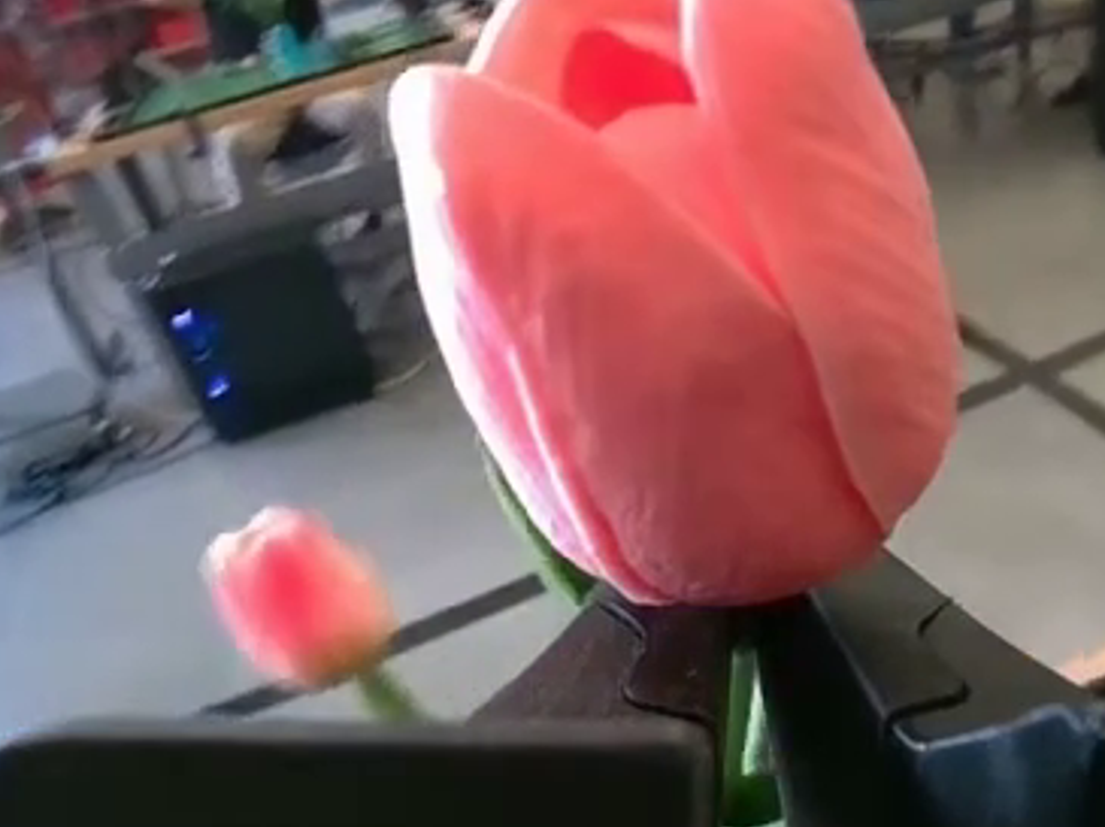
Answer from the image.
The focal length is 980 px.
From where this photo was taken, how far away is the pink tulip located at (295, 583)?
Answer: 23.4 cm
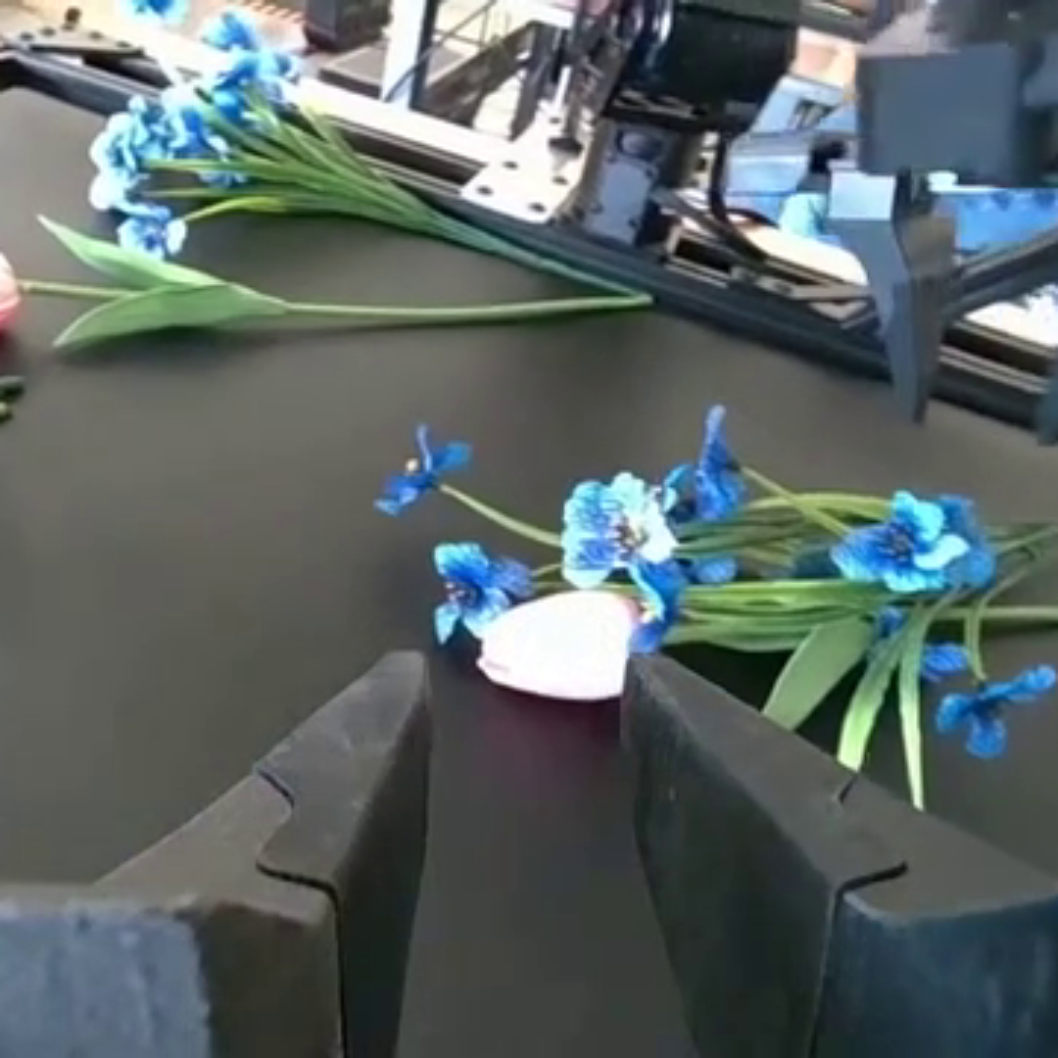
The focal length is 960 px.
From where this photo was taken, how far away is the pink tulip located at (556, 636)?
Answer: 26.2 cm
